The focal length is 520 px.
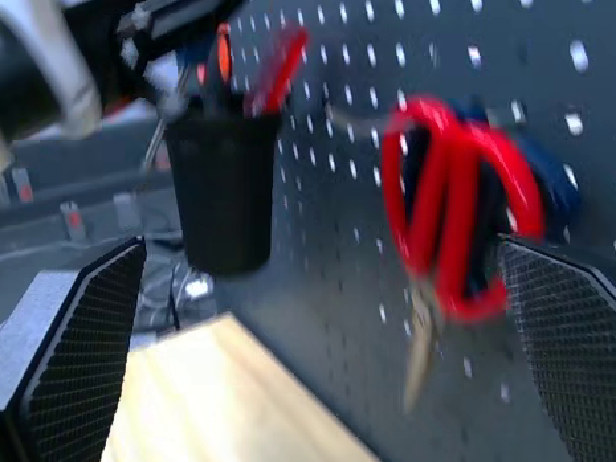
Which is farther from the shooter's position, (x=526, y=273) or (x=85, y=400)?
(x=526, y=273)

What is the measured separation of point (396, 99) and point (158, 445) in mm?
358

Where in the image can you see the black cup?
(224, 197)

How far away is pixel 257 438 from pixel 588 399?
394 mm

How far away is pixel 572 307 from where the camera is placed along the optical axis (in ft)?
0.280

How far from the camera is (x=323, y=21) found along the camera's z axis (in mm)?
283

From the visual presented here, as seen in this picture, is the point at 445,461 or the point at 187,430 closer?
the point at 445,461

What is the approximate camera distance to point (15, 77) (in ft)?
0.639

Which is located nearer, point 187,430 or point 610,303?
point 610,303

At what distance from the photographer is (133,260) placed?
0.316 ft

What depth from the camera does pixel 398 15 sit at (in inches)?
9.31

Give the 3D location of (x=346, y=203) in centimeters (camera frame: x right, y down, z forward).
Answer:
(2.3, -1.7, 32.1)

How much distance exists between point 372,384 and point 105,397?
33.1 centimetres

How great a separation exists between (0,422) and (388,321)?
0.286m

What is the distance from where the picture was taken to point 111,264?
8.5 cm

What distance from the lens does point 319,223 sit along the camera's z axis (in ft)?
1.192

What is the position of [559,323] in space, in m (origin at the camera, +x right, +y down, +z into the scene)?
(0.041, 0.015, 0.090)

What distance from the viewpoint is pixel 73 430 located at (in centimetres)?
7.0
